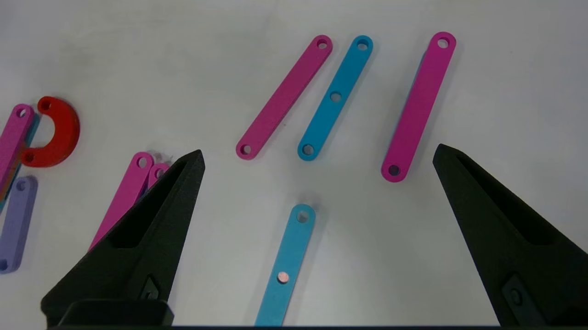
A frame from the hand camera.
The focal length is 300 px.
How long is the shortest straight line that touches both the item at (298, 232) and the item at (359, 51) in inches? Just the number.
1.4
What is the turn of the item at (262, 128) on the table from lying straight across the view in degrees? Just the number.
55
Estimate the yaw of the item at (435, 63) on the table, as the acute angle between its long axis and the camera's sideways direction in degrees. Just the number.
67
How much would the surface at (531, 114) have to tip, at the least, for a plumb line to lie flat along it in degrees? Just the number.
90
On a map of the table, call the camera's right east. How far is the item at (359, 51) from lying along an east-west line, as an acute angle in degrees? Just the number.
62
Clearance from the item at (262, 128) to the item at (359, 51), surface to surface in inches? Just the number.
0.5
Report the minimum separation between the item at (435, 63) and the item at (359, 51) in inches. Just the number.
1.6
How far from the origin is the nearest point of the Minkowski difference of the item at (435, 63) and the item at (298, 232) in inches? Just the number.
2.4
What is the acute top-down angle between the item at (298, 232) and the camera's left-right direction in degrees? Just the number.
71
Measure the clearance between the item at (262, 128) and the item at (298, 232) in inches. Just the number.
2.1
